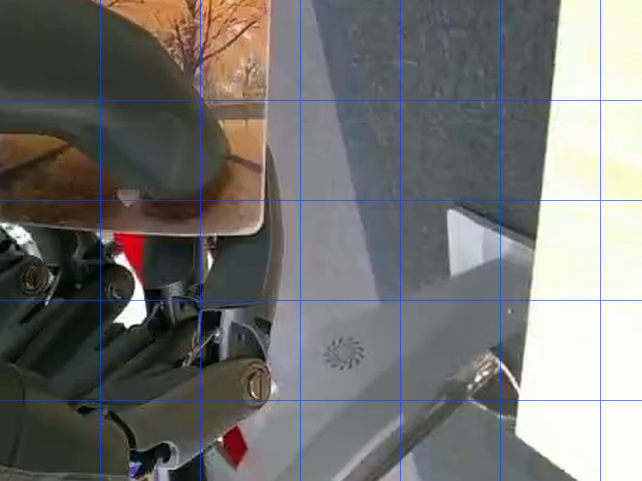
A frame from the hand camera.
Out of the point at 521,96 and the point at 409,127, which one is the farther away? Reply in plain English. The point at 409,127 is further.
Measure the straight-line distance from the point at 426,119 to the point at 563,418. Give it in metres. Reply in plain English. approx 1.26 metres
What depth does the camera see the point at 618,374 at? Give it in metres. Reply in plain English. About 0.37 metres from the camera.
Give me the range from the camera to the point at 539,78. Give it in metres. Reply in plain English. The camera is 1.29 metres from the point at 539,78.
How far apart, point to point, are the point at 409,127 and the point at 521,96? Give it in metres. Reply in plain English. roughly 0.38 metres
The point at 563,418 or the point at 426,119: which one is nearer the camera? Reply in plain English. Looks like the point at 563,418.
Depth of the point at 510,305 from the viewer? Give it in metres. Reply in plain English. The depth is 1.61 metres.
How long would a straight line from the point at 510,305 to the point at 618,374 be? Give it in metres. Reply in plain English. Just about 1.28 metres.
